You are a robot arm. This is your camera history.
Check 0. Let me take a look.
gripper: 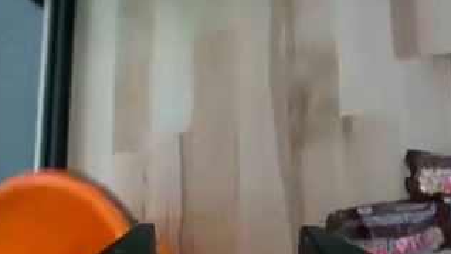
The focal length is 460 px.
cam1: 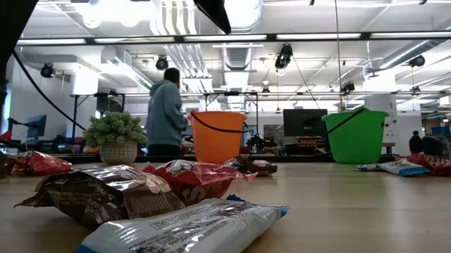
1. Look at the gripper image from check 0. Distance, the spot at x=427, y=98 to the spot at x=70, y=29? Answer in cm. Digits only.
35.8
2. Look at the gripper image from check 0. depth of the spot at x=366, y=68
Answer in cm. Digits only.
39.8
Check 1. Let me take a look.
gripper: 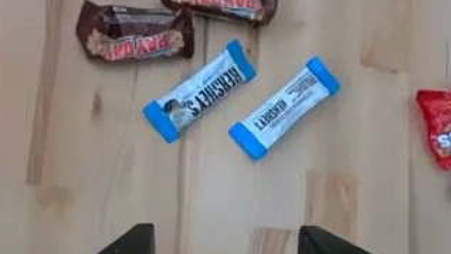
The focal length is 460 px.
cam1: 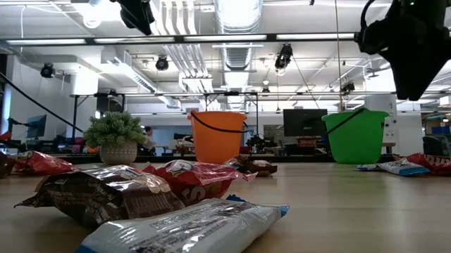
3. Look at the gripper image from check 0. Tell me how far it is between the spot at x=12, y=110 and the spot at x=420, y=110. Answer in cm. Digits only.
151.9
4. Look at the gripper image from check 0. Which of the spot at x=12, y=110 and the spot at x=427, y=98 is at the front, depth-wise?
spot at x=427, y=98
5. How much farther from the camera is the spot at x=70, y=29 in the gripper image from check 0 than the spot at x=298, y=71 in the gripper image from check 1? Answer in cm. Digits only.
10.1
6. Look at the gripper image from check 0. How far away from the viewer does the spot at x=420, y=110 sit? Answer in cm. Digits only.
37.8
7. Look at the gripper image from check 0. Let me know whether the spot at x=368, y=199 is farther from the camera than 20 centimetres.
yep
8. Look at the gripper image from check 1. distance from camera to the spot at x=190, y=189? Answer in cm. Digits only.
35.8
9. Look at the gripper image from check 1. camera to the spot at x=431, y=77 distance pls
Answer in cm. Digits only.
41.4
